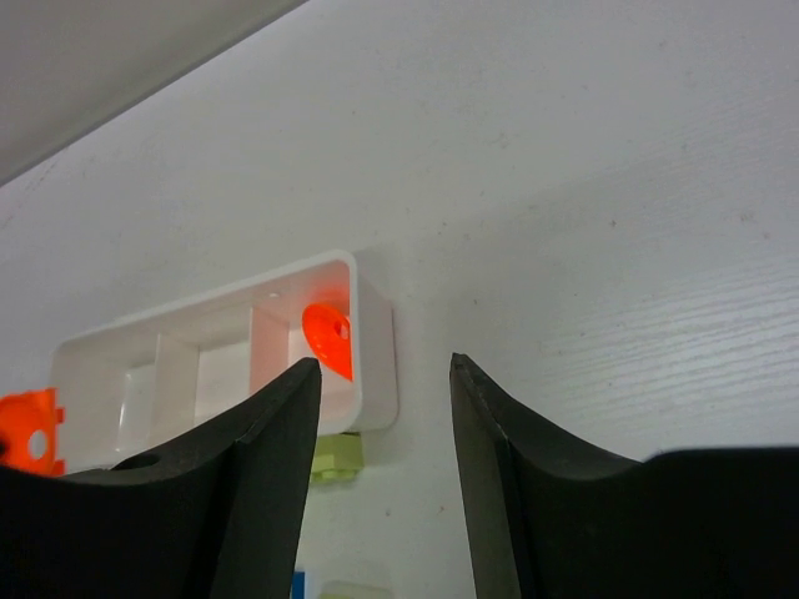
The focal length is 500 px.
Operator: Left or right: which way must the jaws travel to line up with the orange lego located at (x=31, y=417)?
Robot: Left
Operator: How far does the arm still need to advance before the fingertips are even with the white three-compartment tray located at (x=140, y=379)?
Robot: 133 millimeters
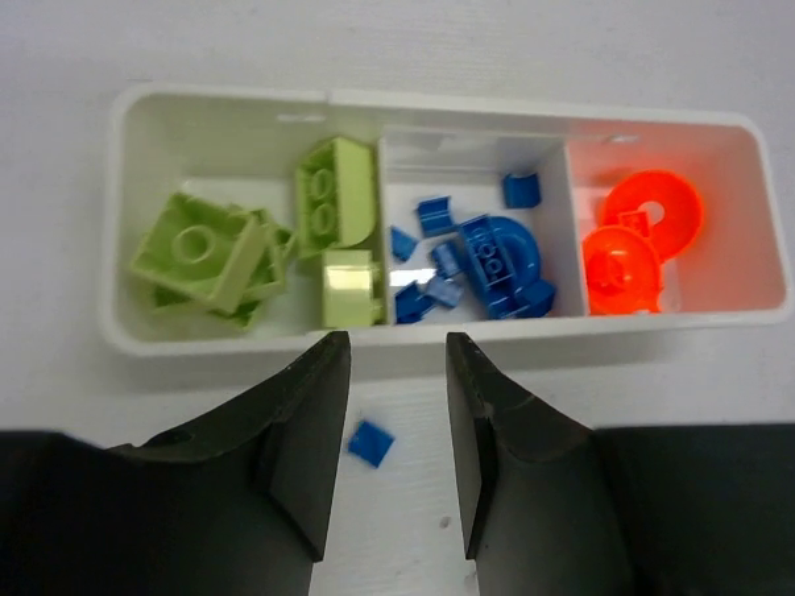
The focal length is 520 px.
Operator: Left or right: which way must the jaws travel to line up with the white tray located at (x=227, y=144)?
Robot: Left
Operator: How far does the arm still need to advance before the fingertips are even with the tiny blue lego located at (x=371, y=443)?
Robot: 9 millimeters
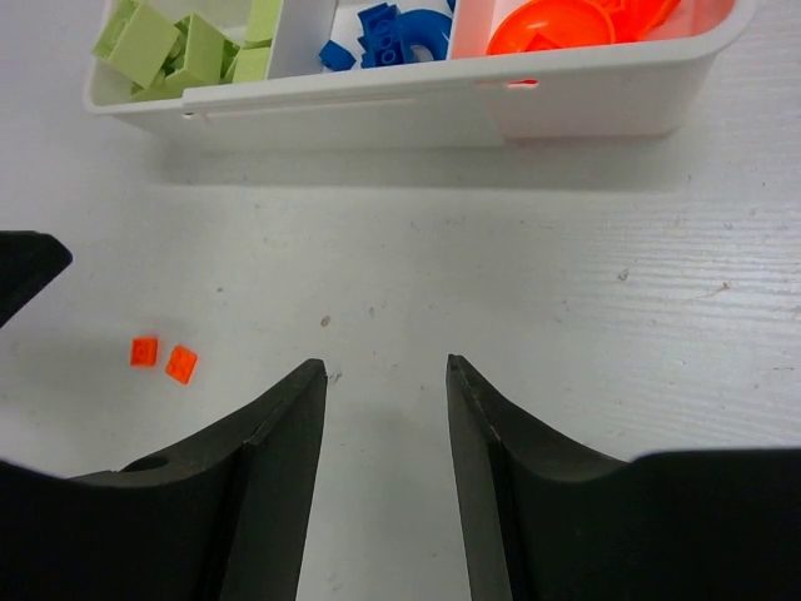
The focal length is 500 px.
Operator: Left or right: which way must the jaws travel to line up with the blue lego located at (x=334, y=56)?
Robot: Left
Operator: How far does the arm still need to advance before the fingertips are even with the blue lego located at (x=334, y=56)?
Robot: 166 millimeters
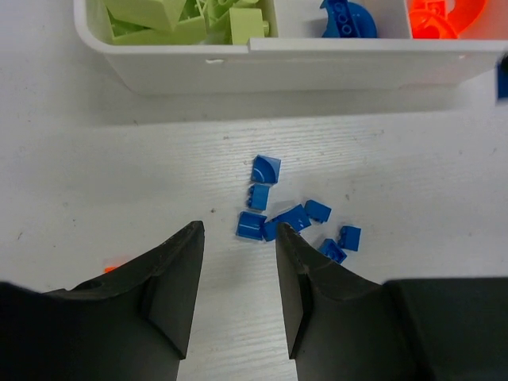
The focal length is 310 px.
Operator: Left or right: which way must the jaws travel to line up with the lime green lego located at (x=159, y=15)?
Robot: Left
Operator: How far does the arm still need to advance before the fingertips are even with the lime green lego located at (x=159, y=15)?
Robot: 68 millimeters
